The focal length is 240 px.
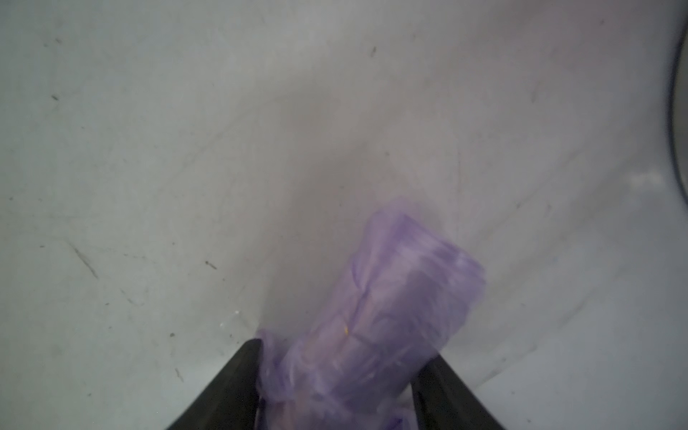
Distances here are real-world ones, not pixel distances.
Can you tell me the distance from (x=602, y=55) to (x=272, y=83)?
0.357ft

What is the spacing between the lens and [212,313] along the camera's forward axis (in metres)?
0.10

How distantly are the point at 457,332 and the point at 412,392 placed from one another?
0.087ft

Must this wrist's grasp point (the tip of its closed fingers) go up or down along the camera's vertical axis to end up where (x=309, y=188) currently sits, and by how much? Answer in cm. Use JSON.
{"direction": "up", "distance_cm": 6.0}

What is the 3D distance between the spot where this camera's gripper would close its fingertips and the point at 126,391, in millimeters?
92

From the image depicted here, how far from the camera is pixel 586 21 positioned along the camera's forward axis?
0.252 feet

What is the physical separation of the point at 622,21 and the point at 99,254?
0.650 feet

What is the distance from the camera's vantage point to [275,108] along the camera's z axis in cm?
8.4

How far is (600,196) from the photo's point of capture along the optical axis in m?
0.08

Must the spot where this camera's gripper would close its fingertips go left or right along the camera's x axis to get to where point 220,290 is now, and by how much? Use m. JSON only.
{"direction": "left", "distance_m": 0.046}

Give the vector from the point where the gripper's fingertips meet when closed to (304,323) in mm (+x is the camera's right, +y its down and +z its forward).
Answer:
(-13, -11, -1)

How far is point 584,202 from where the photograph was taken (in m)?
0.08

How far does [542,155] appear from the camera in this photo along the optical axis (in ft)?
0.27

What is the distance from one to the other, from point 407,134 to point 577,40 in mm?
60

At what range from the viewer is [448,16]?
0.257ft

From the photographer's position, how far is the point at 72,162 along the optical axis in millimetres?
89

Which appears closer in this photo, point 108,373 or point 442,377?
point 442,377

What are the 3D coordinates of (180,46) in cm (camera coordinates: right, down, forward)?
(-5.4, -5.4, 8.3)

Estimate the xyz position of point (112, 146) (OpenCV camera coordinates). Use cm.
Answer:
(-8.2, -2.3, 8.8)

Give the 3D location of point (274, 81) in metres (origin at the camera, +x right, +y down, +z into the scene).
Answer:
(-0.021, -0.043, 0.083)

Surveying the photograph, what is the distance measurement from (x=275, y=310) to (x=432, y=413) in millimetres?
61

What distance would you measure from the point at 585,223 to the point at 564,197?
0.01 m

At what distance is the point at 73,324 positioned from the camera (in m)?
0.10
